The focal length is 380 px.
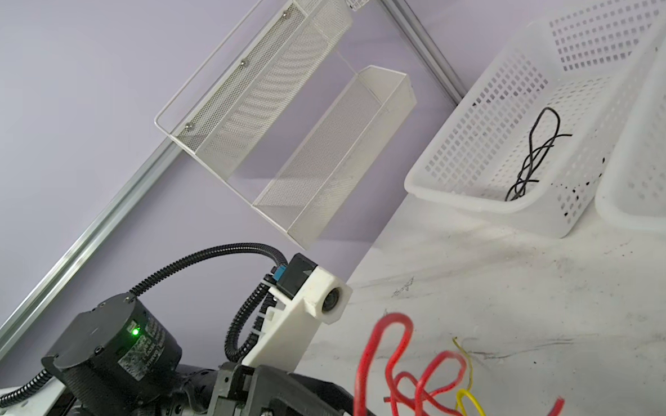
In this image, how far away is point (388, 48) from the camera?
806 millimetres

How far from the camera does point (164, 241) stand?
0.676 meters

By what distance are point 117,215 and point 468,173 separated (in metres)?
0.570

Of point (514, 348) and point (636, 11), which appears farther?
point (636, 11)

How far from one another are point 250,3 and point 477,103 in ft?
1.412

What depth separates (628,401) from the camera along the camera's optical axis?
282mm

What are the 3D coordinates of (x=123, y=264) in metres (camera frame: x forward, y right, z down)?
(0.656, -0.347, 0.090)

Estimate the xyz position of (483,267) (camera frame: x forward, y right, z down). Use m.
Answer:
(0.497, 0.205, 0.075)

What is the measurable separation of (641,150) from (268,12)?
2.021ft

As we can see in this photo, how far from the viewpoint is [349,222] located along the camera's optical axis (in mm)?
798

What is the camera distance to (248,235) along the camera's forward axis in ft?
2.379

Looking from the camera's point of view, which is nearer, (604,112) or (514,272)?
(604,112)

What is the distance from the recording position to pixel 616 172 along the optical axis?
0.297 m

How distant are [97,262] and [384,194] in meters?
0.539

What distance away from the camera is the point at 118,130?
25.43 inches

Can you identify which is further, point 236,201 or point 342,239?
point 342,239

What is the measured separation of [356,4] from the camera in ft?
1.992

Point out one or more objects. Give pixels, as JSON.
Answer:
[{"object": "red cable", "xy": [364, 375]}]
